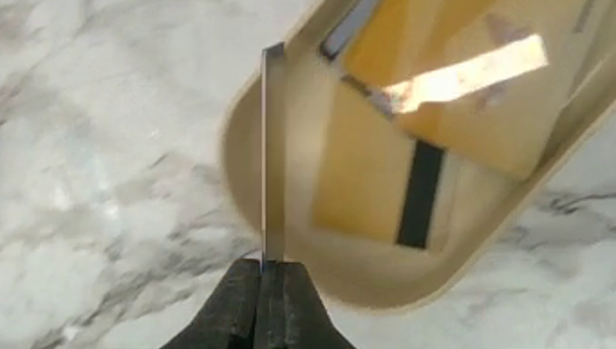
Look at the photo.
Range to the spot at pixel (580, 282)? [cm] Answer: The spot at pixel (580, 282) sits about 30.5 cm away.
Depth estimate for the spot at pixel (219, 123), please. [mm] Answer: Maybe 327 mm.
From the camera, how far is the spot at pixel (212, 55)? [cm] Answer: 32.6 cm.
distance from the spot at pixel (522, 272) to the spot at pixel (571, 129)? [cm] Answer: I'd say 6.0 cm.
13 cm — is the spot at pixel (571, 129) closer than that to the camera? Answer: No.
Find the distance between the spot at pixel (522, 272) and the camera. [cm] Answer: Roughly 30.9 cm from the viewpoint.
